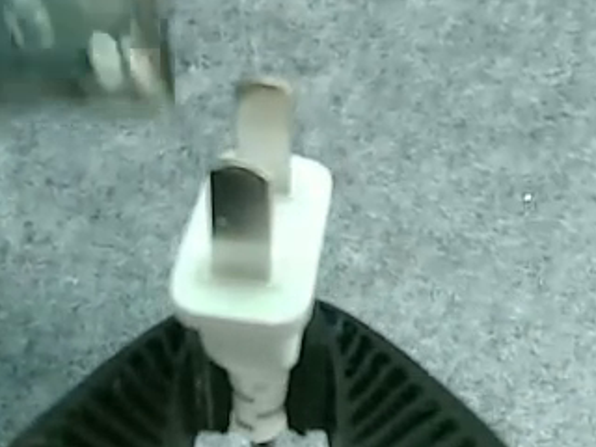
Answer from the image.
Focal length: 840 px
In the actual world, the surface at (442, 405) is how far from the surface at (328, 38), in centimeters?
The distance is about 13.6 centimeters.
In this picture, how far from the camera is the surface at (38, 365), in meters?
It's about 0.217 meters away.
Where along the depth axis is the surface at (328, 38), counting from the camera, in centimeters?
It's roughly 21.9 centimeters from the lens.
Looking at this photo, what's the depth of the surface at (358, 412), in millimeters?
About 106 millimeters from the camera.
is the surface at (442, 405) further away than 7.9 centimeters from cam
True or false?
true
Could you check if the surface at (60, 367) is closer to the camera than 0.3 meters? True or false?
true
